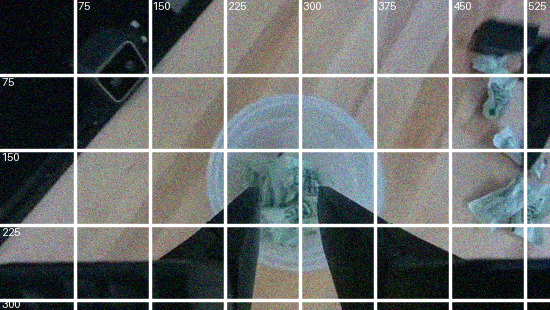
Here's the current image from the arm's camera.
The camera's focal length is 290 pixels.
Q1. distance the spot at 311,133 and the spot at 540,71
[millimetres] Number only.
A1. 164

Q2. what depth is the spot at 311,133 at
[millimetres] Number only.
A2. 215

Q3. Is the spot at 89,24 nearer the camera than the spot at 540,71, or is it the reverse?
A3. spot at 540,71

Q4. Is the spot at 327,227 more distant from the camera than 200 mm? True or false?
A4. false

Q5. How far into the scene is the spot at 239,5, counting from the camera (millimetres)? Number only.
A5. 307

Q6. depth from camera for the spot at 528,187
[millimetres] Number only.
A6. 274

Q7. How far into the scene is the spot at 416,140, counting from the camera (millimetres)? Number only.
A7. 287

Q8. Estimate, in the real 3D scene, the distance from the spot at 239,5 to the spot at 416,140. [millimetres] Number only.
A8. 225

